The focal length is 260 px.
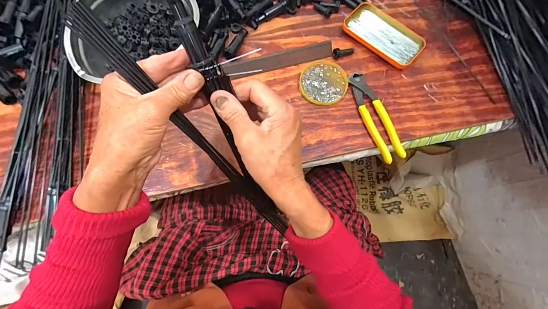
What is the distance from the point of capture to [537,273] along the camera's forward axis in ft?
2.516

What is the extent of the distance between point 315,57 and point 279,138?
29.1 centimetres

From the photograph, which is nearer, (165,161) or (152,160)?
(152,160)

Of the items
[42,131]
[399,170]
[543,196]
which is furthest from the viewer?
[399,170]

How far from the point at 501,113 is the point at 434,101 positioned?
0.399 feet

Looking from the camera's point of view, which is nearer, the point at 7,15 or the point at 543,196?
the point at 7,15

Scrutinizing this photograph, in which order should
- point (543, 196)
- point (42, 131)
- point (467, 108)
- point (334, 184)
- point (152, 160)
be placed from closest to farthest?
point (152, 160), point (42, 131), point (467, 108), point (334, 184), point (543, 196)

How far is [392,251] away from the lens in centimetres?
109.2

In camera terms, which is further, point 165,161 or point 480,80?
point 480,80

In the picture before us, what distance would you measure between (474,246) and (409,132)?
859mm

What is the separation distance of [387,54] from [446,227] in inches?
34.96

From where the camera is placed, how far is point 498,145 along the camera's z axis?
0.819 m

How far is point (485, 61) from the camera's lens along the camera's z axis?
1.627ft

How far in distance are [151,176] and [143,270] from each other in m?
0.197

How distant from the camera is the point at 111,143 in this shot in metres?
0.217

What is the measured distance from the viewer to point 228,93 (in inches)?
10.11

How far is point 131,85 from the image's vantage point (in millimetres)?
232

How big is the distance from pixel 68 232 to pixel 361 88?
44.5cm

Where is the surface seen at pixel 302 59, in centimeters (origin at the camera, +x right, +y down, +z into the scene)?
(5.1, -17.4, 47.5)

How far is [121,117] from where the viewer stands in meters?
0.219

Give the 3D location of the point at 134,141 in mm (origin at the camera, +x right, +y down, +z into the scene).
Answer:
(-119, -11, 220)

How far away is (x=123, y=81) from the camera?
231mm

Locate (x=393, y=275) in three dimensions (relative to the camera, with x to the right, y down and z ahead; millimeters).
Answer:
(495, 498, 1069)
